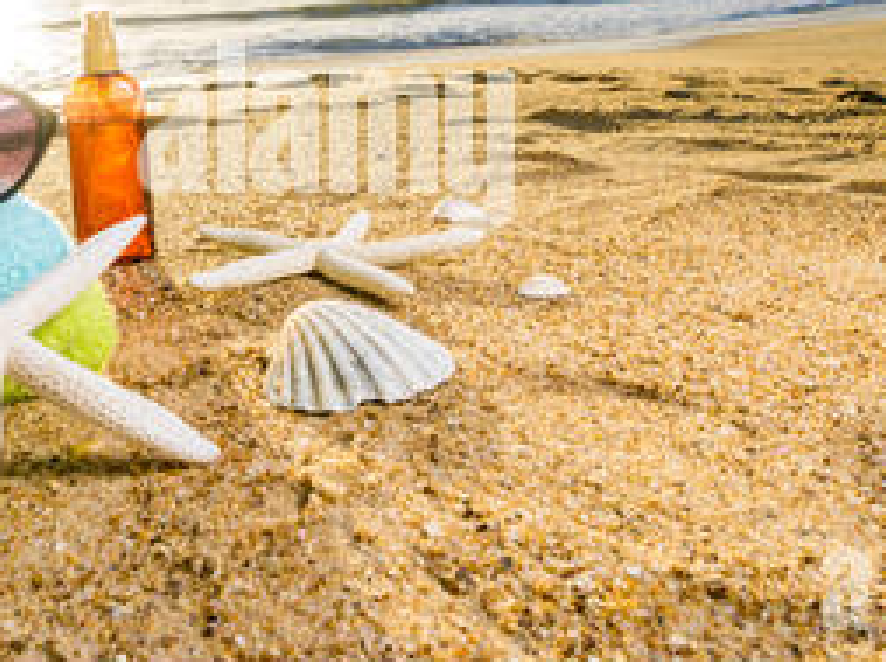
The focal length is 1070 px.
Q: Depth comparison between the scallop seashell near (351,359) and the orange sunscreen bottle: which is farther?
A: The orange sunscreen bottle
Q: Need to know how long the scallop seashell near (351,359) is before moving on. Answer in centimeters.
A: Roughly 7.6 cm
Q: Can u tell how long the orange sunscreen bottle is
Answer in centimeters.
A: Roughly 13.4 cm
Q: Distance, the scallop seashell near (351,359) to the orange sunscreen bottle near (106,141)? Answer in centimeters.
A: Roughly 20.2 cm
